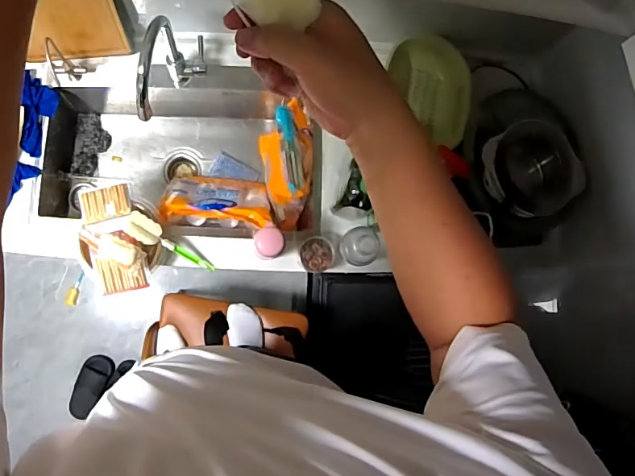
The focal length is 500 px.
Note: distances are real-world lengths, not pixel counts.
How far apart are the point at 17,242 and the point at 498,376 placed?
43.91 inches

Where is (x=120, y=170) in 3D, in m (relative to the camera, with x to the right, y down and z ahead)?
(-0.576, -0.190, 1.365)

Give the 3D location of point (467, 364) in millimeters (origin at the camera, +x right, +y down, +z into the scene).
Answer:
(125, 106, 387)

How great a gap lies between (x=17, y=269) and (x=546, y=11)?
1.821 m

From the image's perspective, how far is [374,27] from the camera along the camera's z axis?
1125mm

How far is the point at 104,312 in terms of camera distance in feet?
6.227

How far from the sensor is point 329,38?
343 millimetres

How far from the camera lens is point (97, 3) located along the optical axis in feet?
3.019

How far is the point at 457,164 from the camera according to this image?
1055 mm

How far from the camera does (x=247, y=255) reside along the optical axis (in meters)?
1.206

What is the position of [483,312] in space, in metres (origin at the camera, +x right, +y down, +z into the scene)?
(0.151, 0.070, 0.428)

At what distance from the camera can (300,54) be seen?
13.06 inches

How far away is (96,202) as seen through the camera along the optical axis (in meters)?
1.066

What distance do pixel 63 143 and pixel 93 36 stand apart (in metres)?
0.358

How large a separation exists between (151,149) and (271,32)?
3.806ft

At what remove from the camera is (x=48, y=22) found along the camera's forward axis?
2.983ft
